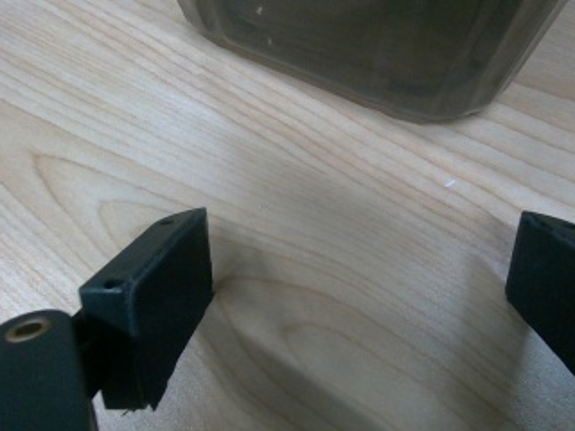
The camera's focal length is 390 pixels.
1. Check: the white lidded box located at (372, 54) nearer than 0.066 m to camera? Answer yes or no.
no
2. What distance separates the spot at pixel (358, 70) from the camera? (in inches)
4.7 in
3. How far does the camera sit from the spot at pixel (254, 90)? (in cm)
13.7 cm
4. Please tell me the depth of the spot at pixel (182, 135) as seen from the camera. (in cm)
12.9 cm
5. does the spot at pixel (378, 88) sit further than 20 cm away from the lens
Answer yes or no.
no
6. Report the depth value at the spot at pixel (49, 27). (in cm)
16.1 cm
